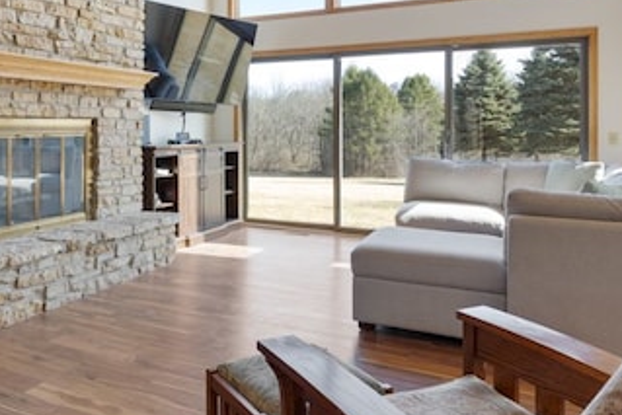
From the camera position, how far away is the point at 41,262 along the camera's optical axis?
3486 millimetres

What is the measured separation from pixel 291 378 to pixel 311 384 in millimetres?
92

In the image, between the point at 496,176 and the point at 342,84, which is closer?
the point at 496,176

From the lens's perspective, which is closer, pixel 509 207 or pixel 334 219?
pixel 509 207

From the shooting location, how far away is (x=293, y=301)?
13.0 feet

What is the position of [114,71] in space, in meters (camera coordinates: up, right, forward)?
(1.04, -1.51, 4.26)

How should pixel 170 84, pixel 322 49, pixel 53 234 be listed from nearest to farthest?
pixel 53 234, pixel 170 84, pixel 322 49

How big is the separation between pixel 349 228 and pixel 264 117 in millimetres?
1618

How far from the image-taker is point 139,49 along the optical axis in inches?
191

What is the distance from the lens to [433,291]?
3.31m

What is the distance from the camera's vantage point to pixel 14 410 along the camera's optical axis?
234 centimetres

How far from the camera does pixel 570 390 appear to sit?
1.62 m

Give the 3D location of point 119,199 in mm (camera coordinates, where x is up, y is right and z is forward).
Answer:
(63, -1588, 4717)

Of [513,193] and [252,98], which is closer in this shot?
[513,193]

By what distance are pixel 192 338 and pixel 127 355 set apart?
1.28 ft

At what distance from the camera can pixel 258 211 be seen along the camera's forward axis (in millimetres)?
6969

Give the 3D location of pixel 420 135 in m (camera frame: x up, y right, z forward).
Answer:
(0.77, 1.09, 6.30)

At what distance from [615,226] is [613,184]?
0.80m

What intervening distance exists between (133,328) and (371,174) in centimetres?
375

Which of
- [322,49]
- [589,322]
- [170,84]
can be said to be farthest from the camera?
[322,49]

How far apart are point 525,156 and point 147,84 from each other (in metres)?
3.67

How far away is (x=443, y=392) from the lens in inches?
68.0

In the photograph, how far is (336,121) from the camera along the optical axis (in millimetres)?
6557
